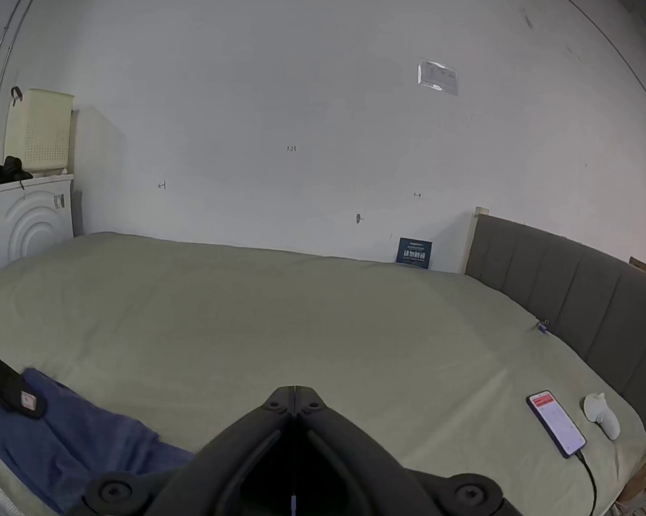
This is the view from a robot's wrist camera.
**Estimate the true distance between pixel x=459, y=359 and pixel x=482, y=388. In inches, please.**
Best guess: 3.6 in.

**Pick the nearer of pixel x=105, y=116 and pixel x=254, y=449.**
Going with pixel x=254, y=449.

**What depth would a depth sensor at the camera report for pixel x=158, y=351? In inches, please.**
14.3 in.

**How far back from the lens is pixel x=459, y=359? In inches, please.**
Approximately 18.5 in.

